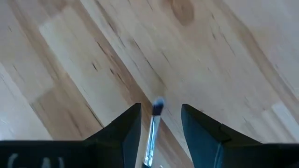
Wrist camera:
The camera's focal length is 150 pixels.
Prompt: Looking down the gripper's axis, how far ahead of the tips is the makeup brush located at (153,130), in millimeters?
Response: 8

